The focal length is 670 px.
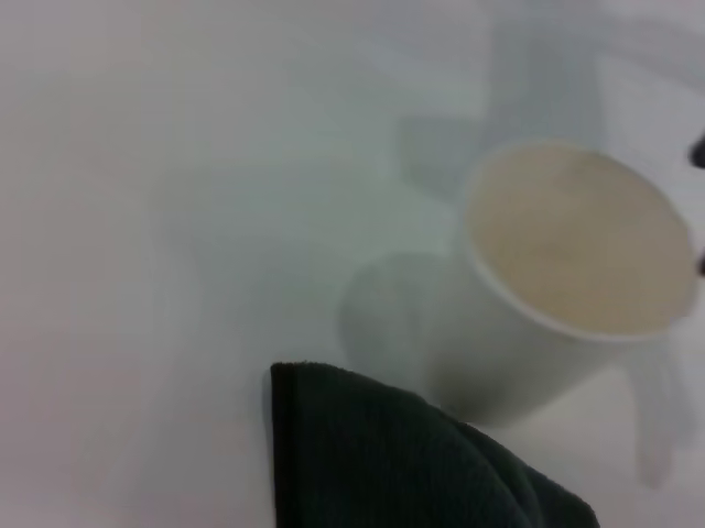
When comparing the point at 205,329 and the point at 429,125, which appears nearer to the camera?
the point at 205,329

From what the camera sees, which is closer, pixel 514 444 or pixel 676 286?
pixel 676 286

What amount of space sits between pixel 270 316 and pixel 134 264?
54mm

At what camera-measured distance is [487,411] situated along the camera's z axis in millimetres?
229

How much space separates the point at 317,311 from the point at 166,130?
0.362ft

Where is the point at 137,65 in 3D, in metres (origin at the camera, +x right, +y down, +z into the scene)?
(-0.097, -0.094, 0.315)

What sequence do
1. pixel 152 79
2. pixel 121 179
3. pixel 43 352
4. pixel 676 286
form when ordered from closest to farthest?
pixel 676 286, pixel 43 352, pixel 121 179, pixel 152 79

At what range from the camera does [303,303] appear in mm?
255

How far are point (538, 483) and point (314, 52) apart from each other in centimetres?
23.2

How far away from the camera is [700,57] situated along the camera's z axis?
40.1 cm

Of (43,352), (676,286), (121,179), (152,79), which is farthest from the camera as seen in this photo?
(152,79)

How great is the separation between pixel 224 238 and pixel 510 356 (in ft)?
0.413

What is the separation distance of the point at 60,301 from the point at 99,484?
0.068 meters

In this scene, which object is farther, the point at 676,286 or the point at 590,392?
the point at 590,392

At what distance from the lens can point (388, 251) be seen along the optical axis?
0.277 meters

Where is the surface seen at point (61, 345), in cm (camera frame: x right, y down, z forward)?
(-9.6, 2.7, 22.9)

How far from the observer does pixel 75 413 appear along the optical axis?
8.52 inches

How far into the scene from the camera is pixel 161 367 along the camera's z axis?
23.0cm

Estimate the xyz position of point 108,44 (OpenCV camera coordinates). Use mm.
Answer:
(-112, -105, 320)

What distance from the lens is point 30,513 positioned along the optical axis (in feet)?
0.647

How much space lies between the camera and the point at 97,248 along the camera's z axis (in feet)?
0.832

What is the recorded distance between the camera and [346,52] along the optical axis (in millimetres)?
348

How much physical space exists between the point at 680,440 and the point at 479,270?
0.417 feet
